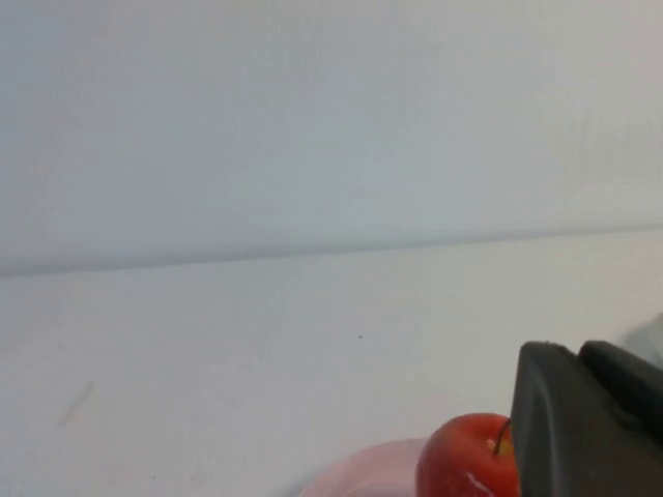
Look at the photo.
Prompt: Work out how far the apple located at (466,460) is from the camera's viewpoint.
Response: 12.0 in

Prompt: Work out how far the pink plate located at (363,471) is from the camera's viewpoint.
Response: 15.7 in

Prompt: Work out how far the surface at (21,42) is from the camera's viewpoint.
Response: 24.0 in

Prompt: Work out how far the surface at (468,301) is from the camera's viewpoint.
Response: 25.0 in

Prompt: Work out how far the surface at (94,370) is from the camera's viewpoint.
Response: 21.5 in

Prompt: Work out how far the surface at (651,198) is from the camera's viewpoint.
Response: 30.7 in

